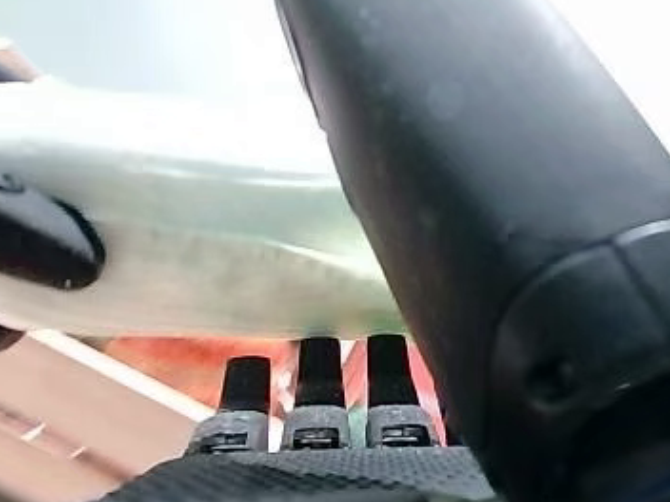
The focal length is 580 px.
camera-to-pixel x=109, y=476 minus camera-to-point located at x=177, y=227? Use millimetres. Format: JSON
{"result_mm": 185}

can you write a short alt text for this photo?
a blurry, overexposed close-up from a robot's wrist, with black and grey gripper parts in front of a pale, shiny greenish-white shape.

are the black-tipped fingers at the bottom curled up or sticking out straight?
they're sticking out straight, pointing up the picture.

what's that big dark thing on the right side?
it's a thick black piece with a smooth, rounded surface, and it looks like part of the robot's gripper.

